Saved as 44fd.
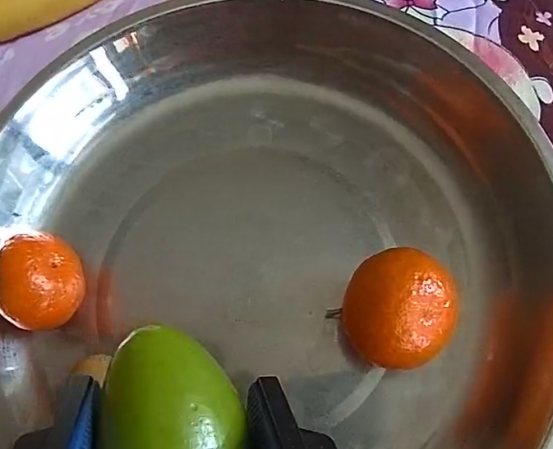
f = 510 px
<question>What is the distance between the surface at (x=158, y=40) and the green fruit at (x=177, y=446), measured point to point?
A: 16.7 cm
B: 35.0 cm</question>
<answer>A: 16.7 cm</answer>
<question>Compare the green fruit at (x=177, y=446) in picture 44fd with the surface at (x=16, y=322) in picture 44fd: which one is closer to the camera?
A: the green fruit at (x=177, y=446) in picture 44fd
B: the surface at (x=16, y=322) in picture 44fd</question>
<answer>A: the green fruit at (x=177, y=446) in picture 44fd</answer>
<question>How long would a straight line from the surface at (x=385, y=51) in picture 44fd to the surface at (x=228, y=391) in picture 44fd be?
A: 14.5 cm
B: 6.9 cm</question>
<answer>A: 14.5 cm</answer>
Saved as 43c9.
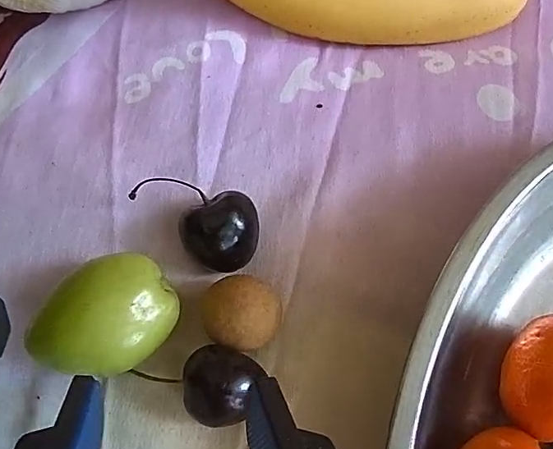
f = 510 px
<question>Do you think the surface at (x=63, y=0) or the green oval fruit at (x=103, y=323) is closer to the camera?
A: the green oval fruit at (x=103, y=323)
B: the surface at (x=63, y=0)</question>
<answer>A: the green oval fruit at (x=103, y=323)</answer>
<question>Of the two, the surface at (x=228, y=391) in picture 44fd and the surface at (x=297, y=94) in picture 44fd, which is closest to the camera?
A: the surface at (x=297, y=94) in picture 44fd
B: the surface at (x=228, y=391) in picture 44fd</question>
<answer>B: the surface at (x=228, y=391) in picture 44fd</answer>
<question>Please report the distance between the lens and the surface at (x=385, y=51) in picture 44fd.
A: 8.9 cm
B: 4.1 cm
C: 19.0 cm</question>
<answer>C: 19.0 cm</answer>
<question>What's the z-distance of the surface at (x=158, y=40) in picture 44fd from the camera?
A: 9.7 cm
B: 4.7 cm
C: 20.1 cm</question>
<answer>C: 20.1 cm</answer>
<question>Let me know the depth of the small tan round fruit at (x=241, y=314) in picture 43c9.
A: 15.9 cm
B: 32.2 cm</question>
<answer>A: 15.9 cm</answer>
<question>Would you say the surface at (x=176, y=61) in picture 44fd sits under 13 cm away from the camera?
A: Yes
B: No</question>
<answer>B: No</answer>
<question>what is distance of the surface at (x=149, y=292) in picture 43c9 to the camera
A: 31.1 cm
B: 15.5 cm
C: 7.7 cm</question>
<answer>B: 15.5 cm</answer>
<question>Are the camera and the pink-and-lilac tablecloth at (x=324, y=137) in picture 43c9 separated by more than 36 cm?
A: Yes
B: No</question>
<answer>B: No</answer>
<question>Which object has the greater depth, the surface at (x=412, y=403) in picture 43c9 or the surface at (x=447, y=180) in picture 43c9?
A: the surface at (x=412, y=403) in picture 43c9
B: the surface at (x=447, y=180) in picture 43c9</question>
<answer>B: the surface at (x=447, y=180) in picture 43c9</answer>
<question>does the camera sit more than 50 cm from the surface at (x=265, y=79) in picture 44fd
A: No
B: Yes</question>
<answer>A: No</answer>
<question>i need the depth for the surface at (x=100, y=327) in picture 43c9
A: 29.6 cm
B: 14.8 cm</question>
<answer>B: 14.8 cm</answer>
